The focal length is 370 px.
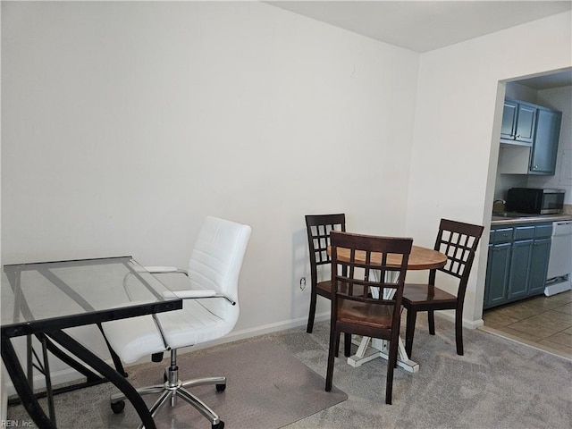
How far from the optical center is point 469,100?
3.30 m

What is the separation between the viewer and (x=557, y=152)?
15.0 feet

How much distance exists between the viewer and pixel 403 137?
3.71 meters

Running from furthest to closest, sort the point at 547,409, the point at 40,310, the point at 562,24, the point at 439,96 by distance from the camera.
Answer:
the point at 439,96 > the point at 562,24 > the point at 547,409 > the point at 40,310

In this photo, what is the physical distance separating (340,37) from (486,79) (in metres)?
1.29

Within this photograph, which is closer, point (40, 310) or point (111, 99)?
point (40, 310)

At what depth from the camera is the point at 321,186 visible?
3.20 meters

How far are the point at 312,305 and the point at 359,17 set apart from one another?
90.1 inches

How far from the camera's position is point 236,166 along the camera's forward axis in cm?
273

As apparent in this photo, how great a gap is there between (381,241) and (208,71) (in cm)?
162

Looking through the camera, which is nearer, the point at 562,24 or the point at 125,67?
the point at 125,67

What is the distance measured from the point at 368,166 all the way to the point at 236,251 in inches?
78.1

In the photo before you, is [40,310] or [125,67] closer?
[40,310]

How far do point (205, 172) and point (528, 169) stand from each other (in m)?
3.67

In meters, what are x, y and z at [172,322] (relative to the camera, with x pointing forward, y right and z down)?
(1.87, -0.56, 0.54)

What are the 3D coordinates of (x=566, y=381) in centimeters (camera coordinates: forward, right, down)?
(244, 183, 109)

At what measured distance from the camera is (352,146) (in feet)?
11.0

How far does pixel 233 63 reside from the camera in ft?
8.65

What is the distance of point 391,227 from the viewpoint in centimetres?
377

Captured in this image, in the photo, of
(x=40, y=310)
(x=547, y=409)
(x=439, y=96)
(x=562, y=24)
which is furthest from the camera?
(x=439, y=96)

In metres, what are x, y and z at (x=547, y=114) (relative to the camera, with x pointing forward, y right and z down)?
(4.25, 2.96, -1.13)

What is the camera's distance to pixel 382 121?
11.6ft

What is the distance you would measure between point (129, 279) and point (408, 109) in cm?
304
